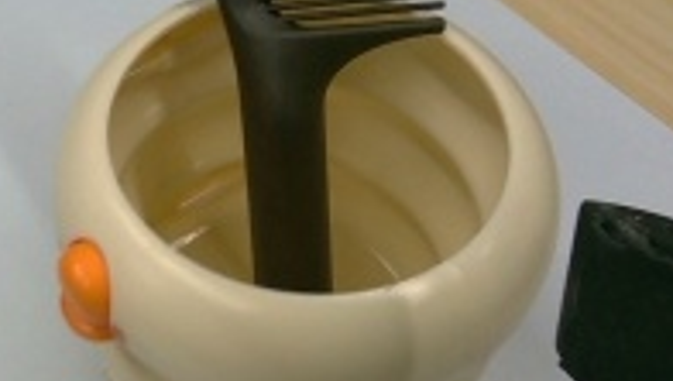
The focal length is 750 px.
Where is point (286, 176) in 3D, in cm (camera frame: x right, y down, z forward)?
(-1.2, -0.3, 16.7)

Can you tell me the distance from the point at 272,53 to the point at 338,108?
5.1 cm

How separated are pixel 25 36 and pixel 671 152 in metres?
0.247

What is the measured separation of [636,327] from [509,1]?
11.26 inches

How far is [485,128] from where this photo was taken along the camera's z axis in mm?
171

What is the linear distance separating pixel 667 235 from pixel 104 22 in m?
0.258

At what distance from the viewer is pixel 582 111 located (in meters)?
0.296

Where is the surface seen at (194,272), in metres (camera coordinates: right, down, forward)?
(-0.024, 0.014, 0.124)

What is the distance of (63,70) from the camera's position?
281 millimetres

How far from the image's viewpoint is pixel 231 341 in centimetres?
12.5

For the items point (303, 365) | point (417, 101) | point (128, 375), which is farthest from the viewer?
point (417, 101)

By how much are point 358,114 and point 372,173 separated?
0.021 metres

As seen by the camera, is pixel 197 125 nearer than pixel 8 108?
Yes

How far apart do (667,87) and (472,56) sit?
20.1 centimetres

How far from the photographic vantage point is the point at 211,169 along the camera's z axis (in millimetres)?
215

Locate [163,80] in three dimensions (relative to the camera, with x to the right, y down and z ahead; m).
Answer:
(-0.041, -0.026, 0.173)

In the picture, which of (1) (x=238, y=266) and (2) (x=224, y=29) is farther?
(1) (x=238, y=266)

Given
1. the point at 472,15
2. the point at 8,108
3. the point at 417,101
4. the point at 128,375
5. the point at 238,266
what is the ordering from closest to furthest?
the point at 128,375 → the point at 417,101 → the point at 238,266 → the point at 8,108 → the point at 472,15

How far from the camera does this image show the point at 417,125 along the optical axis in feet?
0.651

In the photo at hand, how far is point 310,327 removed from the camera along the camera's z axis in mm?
126

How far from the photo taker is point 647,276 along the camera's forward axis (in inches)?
3.51

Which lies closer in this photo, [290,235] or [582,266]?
[582,266]

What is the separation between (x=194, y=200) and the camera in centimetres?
21.9
